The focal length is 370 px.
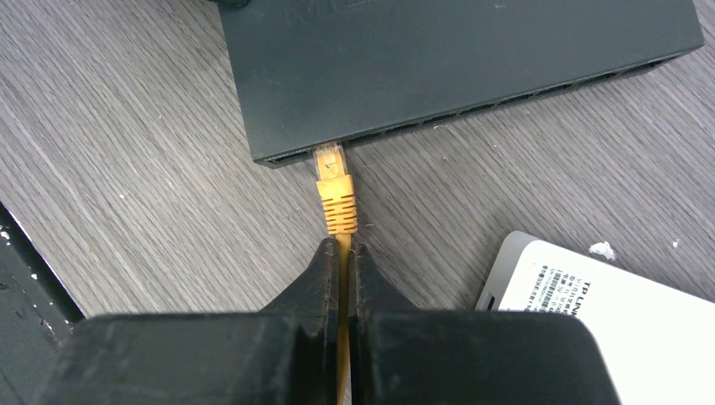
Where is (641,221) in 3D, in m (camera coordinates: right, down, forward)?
(0.114, 0.006, 0.143)

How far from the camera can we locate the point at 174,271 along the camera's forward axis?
158mm

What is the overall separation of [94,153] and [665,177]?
0.790 feet

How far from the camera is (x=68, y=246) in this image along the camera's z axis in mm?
162

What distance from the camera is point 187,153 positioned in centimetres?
15.9

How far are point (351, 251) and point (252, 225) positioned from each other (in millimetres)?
51

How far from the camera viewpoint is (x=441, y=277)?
0.488 feet

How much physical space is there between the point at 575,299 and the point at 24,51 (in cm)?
25.0

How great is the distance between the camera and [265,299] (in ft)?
0.507

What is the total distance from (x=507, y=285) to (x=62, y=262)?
186mm

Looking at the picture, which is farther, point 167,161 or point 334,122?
point 167,161

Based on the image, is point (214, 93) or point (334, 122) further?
point (214, 93)

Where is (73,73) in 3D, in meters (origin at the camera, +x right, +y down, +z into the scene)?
(-0.127, -0.061, 0.164)

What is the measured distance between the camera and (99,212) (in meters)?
0.161

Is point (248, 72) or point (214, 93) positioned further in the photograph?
point (214, 93)

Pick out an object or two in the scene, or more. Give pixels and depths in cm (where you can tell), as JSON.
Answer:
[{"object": "yellow cable", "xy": [341, 244]}, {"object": "white box", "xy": [581, 295], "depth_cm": 11.8}, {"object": "plug", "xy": [335, 190], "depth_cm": 13.0}]

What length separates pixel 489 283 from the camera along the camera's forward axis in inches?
5.56

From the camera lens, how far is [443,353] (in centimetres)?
3.2
